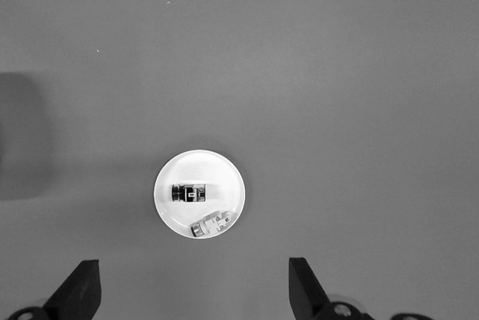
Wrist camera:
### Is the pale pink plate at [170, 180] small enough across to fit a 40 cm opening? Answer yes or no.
yes

